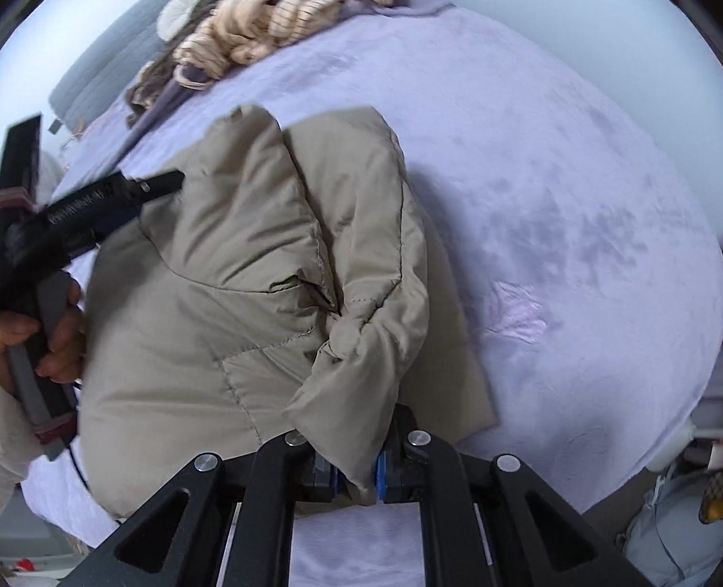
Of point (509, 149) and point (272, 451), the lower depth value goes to point (272, 451).
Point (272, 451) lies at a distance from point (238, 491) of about 15 millimetres.
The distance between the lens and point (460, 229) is 204 millimetres.
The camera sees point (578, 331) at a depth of 162 millimetres.
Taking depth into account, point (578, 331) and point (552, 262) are 54 millimetres apart.
